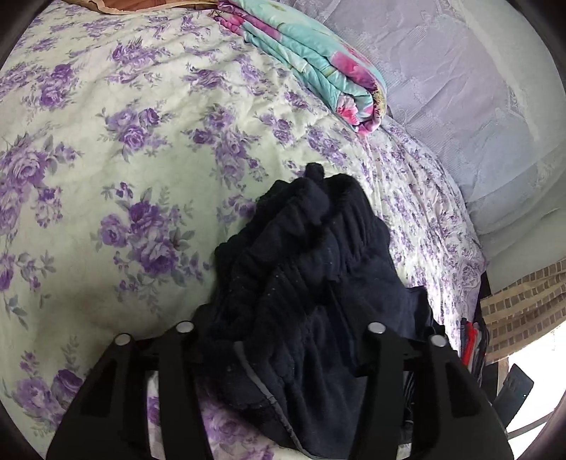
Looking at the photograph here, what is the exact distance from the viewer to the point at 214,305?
3.67 inches

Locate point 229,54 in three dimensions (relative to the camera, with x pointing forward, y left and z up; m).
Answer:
(0.215, 0.069, 0.242)

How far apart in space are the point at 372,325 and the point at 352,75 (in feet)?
1.408

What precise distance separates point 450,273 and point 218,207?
2.847 feet

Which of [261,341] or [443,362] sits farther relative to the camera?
[261,341]

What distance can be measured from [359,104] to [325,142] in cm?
18.2

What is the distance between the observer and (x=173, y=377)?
0.050 m

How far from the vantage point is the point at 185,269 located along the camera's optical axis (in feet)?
0.310

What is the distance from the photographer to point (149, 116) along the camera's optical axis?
0.362ft

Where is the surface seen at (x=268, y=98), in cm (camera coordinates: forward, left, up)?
(22.2, 1.4, 15.9)

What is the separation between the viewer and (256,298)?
0.318ft

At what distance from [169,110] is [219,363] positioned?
0.157 metres

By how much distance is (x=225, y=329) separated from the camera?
0.085 meters

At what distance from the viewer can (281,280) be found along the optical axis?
9.9 centimetres

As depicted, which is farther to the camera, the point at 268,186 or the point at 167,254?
the point at 268,186

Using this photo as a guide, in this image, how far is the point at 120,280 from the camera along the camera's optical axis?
0.072 m

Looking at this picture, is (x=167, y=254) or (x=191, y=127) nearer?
(x=167, y=254)

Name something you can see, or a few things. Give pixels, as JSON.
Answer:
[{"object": "pants", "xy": [311, 283]}]
